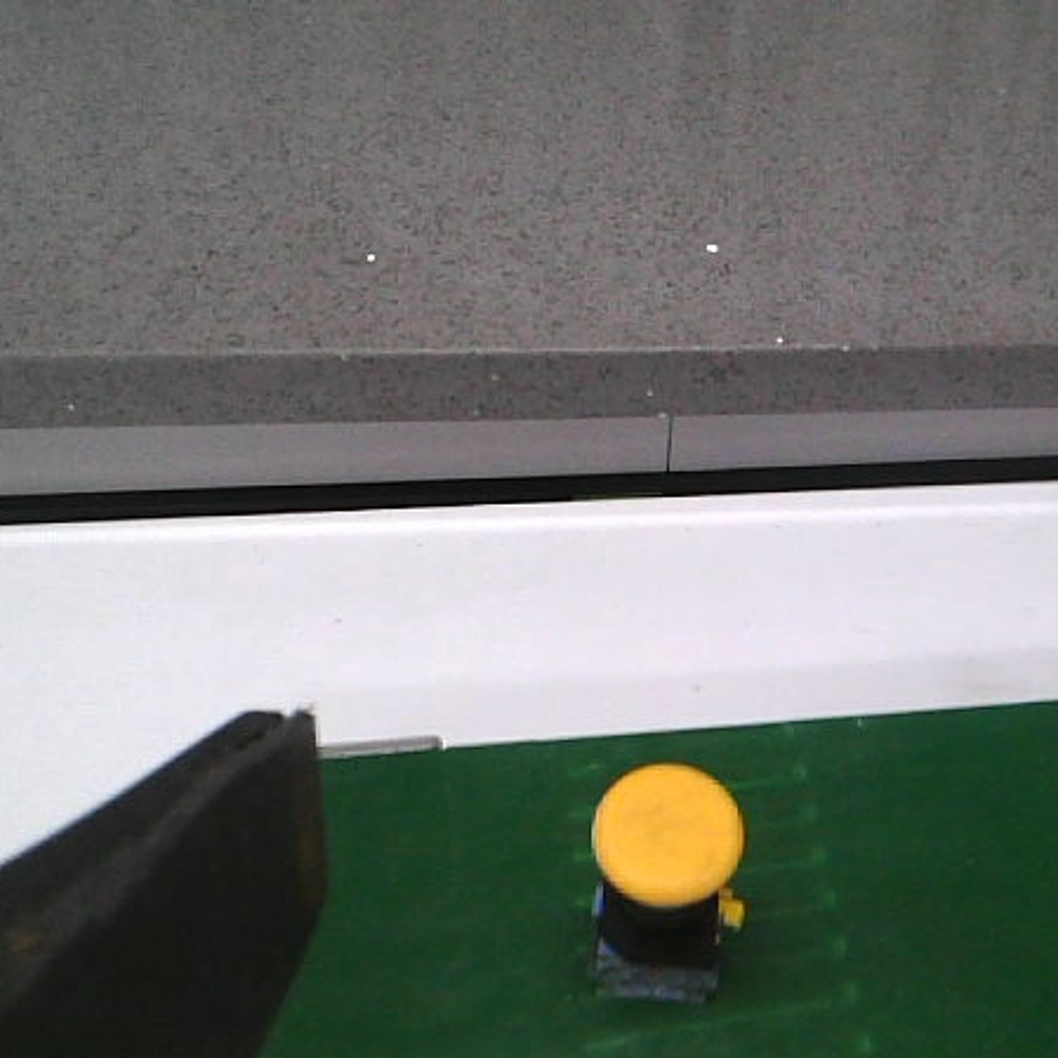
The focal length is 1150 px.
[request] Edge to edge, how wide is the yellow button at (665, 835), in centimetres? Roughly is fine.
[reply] 4cm
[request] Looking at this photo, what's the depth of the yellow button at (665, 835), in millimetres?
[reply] 293mm
